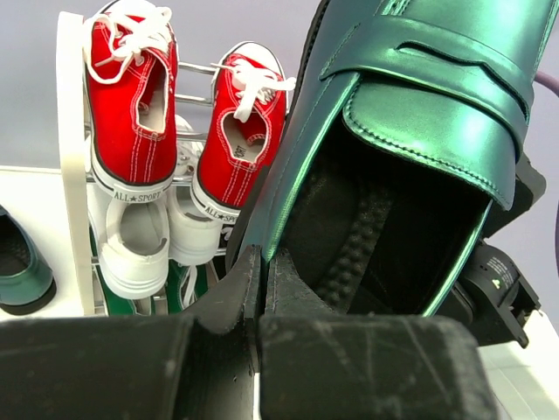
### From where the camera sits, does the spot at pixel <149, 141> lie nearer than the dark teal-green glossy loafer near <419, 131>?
nope

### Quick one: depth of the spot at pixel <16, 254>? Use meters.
about 0.474 m

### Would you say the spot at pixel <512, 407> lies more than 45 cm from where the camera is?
nope

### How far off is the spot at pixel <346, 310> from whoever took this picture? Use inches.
about 6.8 in

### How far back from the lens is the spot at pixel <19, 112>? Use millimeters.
about 528 mm

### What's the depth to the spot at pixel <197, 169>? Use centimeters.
about 28.8 cm

